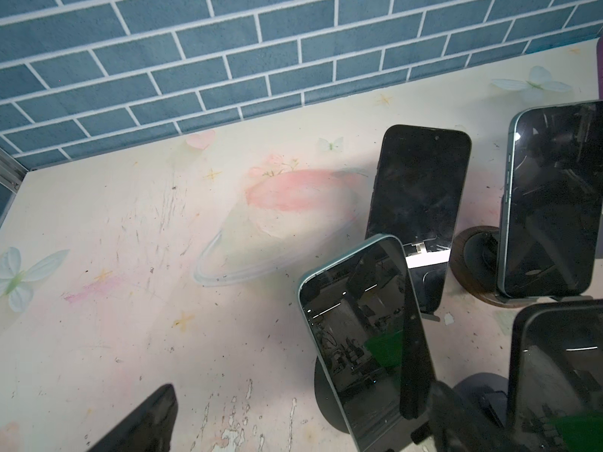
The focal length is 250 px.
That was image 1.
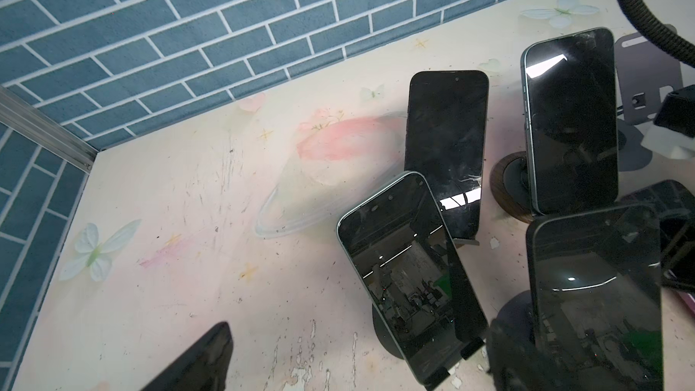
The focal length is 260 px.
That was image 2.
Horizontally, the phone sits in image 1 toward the right.
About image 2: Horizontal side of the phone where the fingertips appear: left
